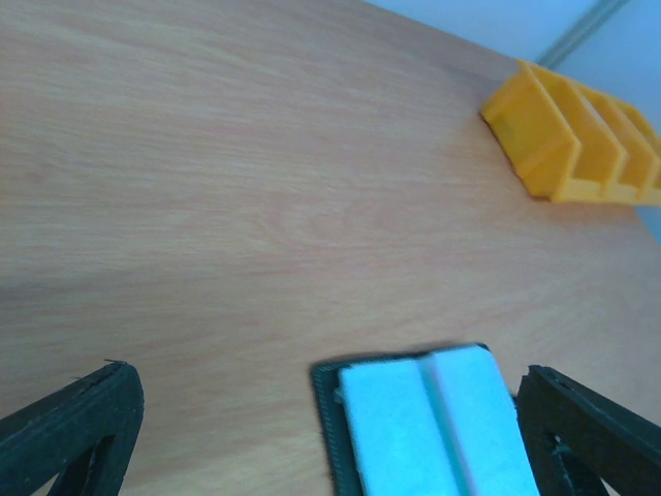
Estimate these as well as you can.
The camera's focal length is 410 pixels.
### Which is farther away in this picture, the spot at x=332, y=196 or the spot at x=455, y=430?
spot at x=332, y=196

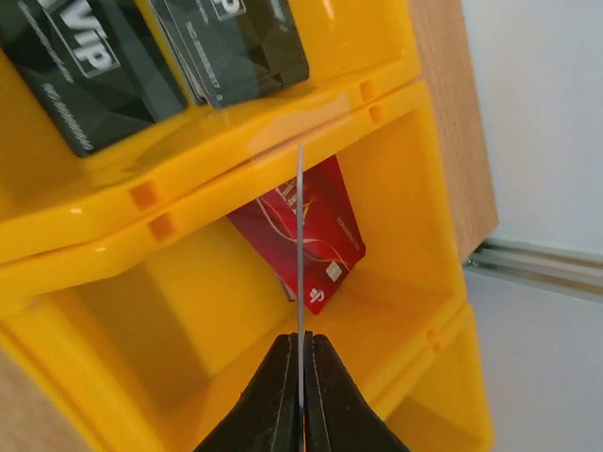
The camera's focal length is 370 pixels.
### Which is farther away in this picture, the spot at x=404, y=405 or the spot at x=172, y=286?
spot at x=404, y=405

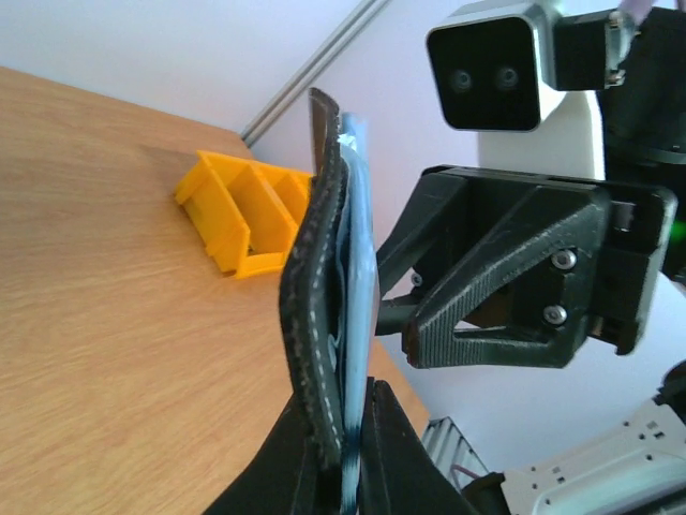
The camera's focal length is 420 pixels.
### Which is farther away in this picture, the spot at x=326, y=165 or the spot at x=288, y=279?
spot at x=326, y=165

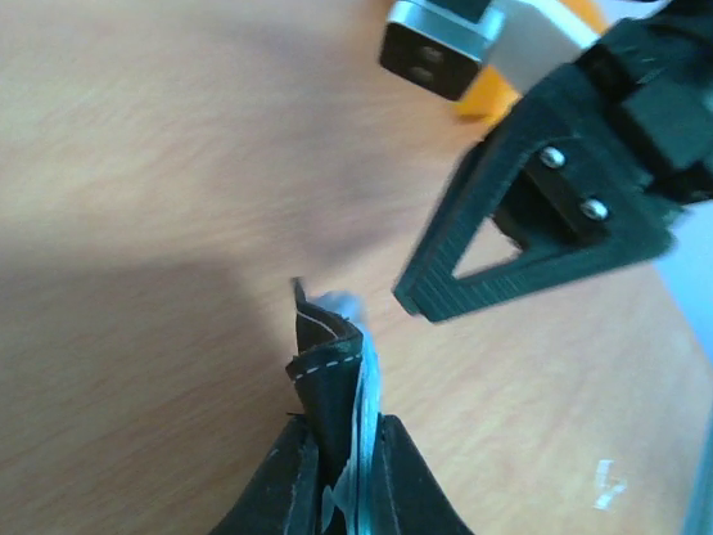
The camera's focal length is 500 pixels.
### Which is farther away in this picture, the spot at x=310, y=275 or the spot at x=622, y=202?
spot at x=310, y=275

